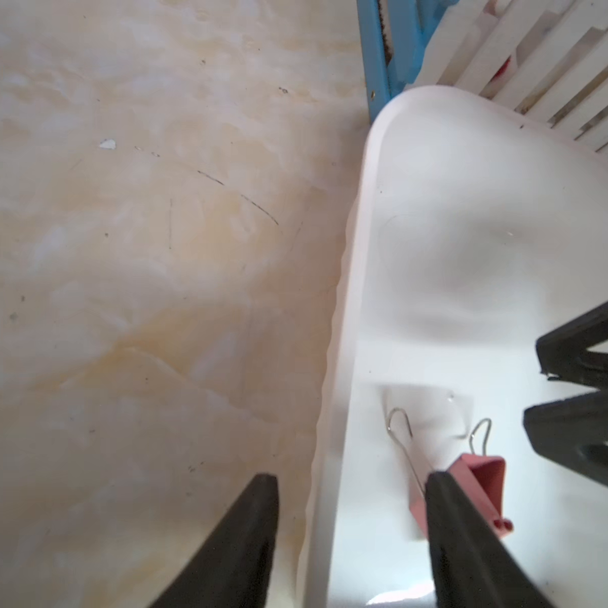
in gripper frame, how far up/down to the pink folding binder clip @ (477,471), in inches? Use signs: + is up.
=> -1.2
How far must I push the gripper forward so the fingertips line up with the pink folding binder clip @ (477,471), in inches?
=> 1.2
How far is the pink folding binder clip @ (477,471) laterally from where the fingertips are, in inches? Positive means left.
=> -2.0
